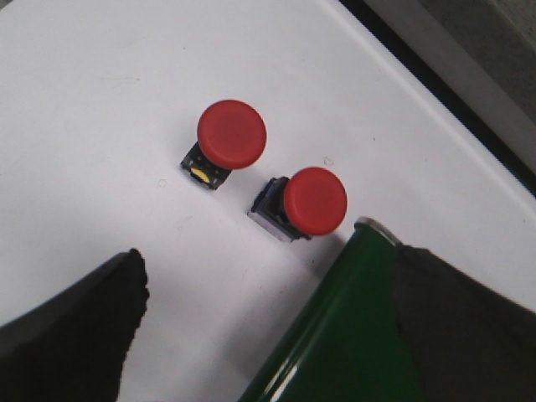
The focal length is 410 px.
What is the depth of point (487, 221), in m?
0.36
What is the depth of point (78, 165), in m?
0.27
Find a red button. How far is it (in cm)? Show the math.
Location: (231, 130)
Edges: (231, 100), (231, 168)
Size in pixels = 168 - 100 = 68 px
Actual size: about 3.9 cm
Distance = focal length * actual size / size in pixels = 410 * 3.9 / 68 = 23.5 cm
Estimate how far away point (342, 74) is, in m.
0.34
